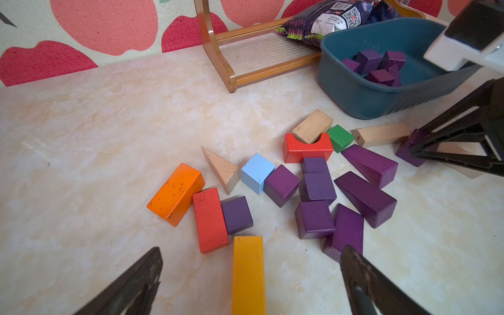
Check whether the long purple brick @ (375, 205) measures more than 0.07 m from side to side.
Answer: no
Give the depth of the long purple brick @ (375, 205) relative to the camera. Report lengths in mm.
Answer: Seen from the camera, the long purple brick @ (375, 205) lies at a depth of 192 mm.
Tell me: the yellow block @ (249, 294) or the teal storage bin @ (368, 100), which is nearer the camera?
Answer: Between the yellow block @ (249, 294) and the teal storage bin @ (368, 100), the one that comes first in depth is the yellow block.
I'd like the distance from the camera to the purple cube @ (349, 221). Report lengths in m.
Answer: The purple cube @ (349, 221) lies at roughly 0.190 m from the camera.
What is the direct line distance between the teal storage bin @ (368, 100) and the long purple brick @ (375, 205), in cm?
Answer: Straight-line distance, the teal storage bin @ (368, 100) to the long purple brick @ (375, 205): 14.2 cm.
